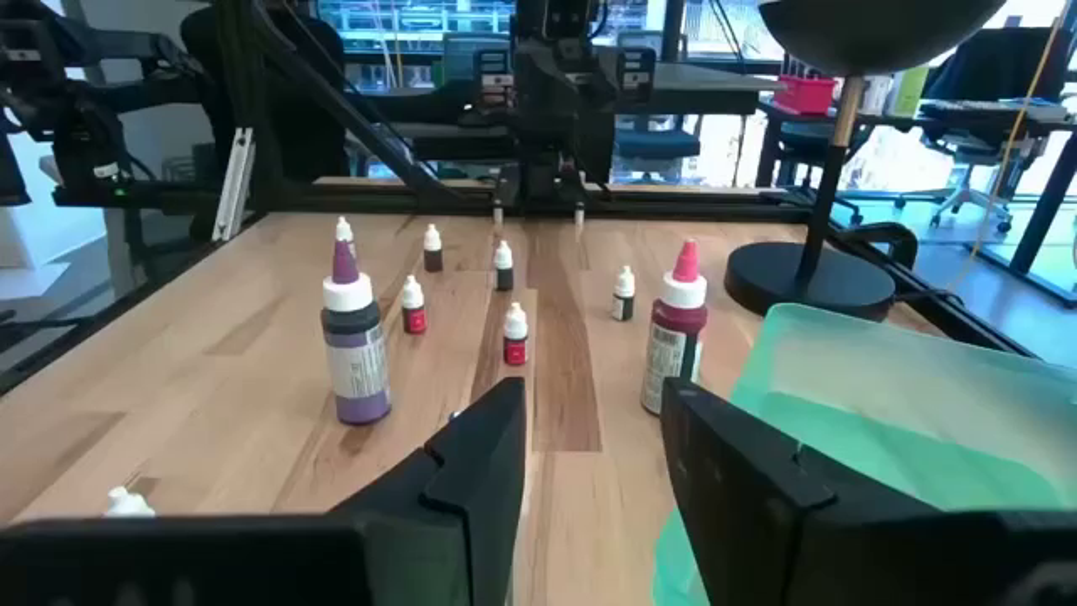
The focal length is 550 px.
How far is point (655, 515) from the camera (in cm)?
29.4
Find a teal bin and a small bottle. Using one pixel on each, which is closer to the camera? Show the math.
Teal bin: at (944, 414), depth ≈ 34.8 cm
Small bottle: at (514, 318), depth ≈ 40.6 cm
Compare the depths: 34.8 < 40.6
Answer: teal bin
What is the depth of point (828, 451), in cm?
34.1
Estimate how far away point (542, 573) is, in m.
0.262
